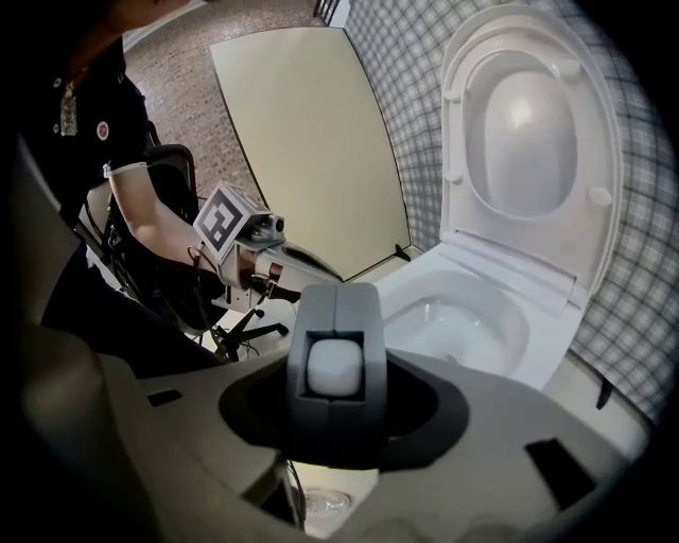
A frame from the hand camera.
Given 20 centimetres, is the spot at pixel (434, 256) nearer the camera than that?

no

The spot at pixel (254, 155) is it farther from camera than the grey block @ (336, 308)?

yes

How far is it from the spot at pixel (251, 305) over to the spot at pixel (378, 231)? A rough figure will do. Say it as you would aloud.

one hundred five centimetres

